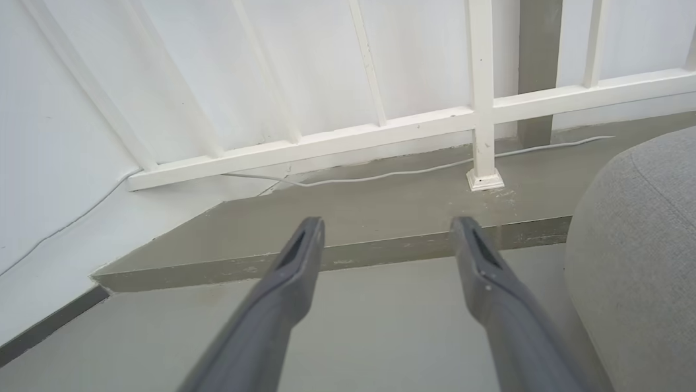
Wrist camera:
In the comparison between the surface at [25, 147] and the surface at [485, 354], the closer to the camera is the surface at [485, 354].
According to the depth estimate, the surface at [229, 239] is 0.830 m from the camera.
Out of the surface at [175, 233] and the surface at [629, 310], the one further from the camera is the surface at [175, 233].
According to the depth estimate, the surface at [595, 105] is 0.569 m from the camera.
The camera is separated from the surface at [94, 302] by 0.891 m.
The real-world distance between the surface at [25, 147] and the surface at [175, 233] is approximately 0.366 m.
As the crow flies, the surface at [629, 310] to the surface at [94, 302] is 1.138 m.
